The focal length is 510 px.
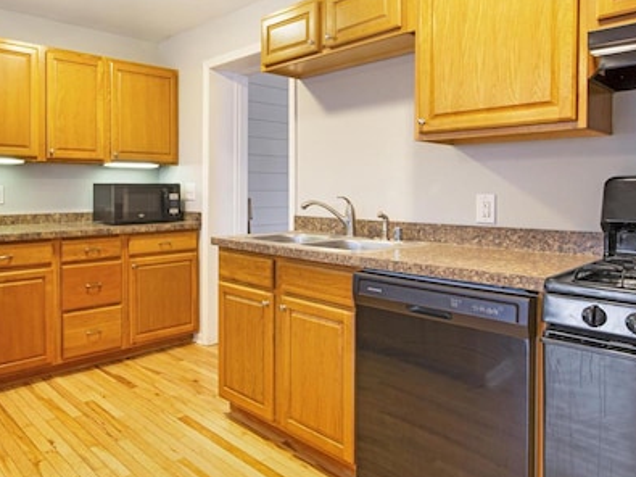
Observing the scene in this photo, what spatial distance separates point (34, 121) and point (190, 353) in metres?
1.89

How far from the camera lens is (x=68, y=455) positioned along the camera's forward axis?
212 centimetres

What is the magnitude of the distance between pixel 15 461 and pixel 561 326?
213 cm

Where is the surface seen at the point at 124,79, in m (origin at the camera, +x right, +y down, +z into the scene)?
(-1.40, -1.15, 3.52)

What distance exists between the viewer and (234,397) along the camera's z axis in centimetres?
250

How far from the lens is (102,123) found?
340 cm

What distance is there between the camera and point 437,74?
2049 mm

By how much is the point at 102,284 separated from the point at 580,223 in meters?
2.65

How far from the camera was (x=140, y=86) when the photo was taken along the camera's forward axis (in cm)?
361

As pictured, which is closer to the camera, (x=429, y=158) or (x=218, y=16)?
(x=429, y=158)

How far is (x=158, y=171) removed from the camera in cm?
412

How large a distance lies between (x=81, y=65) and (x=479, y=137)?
2648mm

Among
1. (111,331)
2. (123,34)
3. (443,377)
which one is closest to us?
(443,377)

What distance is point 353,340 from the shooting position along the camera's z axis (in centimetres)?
195

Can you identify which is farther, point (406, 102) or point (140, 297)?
point (140, 297)

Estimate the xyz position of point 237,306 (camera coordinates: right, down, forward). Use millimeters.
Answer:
(-395, 329, 2442)

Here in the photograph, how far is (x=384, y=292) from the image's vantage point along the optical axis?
1820 mm

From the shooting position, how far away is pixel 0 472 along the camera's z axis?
195cm

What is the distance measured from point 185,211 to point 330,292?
85.3 inches

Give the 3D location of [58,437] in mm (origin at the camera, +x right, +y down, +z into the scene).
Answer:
(-1213, 931, 2269)

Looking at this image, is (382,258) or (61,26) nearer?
(382,258)

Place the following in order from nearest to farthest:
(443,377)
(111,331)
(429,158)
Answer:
(443,377), (429,158), (111,331)

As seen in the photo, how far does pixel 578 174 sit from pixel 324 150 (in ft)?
4.21
